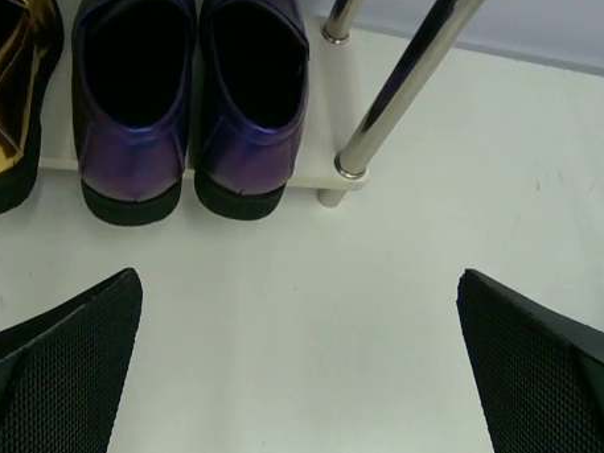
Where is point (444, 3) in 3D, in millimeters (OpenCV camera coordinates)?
(84, -131, 300)

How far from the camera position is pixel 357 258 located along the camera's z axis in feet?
1.65

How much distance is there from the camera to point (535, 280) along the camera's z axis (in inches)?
21.58

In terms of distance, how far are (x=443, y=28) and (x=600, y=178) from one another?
1.462ft

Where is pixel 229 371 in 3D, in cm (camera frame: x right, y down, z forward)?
(-5.9, 11.9, 42.5)

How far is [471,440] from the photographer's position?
0.46 meters

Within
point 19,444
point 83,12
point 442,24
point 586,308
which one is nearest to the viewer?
point 19,444

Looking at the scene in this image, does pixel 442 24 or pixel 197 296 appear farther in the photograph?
pixel 197 296

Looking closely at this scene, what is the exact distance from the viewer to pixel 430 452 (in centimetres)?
44.2

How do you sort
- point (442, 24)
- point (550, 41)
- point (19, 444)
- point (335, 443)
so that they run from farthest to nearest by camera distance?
1. point (550, 41)
2. point (335, 443)
3. point (442, 24)
4. point (19, 444)

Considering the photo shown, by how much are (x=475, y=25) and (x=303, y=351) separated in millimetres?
484

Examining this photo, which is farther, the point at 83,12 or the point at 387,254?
the point at 387,254

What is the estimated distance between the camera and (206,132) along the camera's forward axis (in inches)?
14.41

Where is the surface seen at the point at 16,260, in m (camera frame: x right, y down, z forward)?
(-0.229, 0.028, 0.418)

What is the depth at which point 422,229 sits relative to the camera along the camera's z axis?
1.759ft

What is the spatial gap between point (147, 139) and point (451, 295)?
33.5 cm

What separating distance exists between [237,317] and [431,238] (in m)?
0.22

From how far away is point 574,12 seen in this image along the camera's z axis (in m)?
0.66

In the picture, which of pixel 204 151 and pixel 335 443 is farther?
pixel 335 443

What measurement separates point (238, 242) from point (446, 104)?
317 millimetres

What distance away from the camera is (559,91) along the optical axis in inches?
27.21

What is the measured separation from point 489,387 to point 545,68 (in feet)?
2.29

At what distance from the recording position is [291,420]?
1.385 ft
